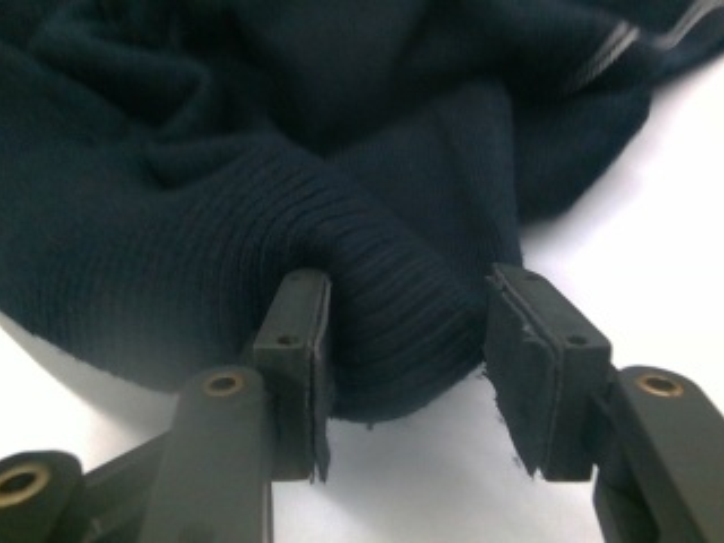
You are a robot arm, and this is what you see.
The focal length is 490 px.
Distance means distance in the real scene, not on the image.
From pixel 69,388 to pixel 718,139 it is 27 centimetres.
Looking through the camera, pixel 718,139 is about 21 centimetres away.
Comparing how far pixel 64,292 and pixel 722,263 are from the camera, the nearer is pixel 64,292.
